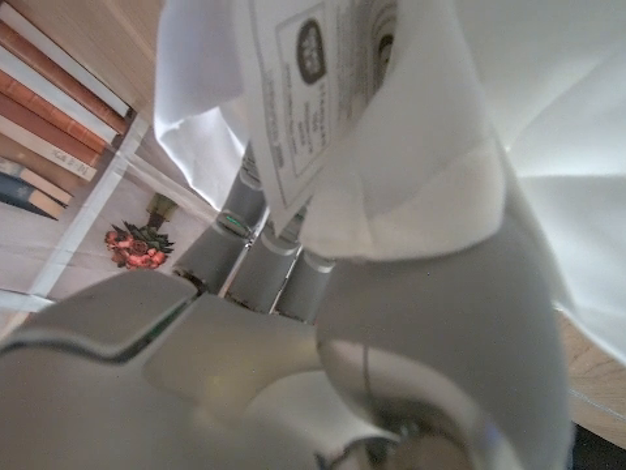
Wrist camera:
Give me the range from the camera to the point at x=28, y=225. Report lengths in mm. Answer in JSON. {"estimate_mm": 337}
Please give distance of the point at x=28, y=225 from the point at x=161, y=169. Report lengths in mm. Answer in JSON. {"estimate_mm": 159}
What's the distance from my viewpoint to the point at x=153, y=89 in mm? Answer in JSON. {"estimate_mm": 295}
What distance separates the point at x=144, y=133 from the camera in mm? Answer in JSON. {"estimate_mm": 404}
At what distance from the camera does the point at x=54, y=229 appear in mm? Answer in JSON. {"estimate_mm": 356}
